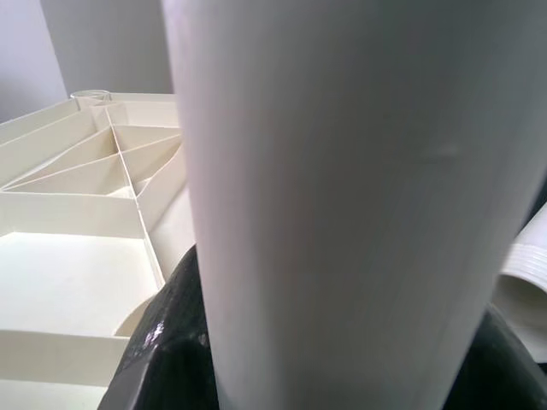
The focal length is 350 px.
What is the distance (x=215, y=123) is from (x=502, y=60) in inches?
1.41

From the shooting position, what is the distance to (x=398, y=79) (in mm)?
40

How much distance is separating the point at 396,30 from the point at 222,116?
23mm

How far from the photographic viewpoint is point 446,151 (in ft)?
0.142

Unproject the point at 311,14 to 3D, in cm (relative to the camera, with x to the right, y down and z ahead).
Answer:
(0.4, -2.0, 3.8)

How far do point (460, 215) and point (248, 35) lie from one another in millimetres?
37

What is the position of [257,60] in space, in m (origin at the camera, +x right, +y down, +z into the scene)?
(-0.002, -0.017, 0.042)

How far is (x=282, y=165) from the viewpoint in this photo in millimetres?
45

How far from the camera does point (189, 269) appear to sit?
0.226 ft

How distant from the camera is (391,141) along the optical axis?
0.139 ft

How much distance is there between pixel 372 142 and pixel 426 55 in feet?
0.036

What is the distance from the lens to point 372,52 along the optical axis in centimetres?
3.9

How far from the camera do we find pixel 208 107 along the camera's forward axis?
48mm

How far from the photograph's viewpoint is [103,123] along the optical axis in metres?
0.436

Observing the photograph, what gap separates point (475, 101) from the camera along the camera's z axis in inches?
1.63

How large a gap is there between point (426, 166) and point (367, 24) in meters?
0.018

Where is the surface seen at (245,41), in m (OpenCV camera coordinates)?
(-0.003, -0.019, 0.041)

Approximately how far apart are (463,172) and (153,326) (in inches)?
2.12
